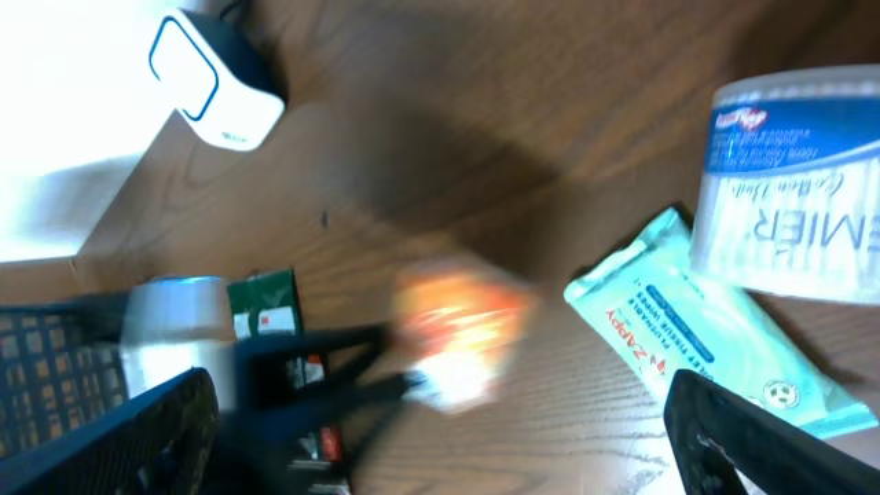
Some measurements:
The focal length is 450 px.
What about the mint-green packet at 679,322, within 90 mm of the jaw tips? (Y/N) N
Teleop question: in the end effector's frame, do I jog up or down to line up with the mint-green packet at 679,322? down
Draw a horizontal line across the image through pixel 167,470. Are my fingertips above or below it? above
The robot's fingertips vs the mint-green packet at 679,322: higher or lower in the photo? lower
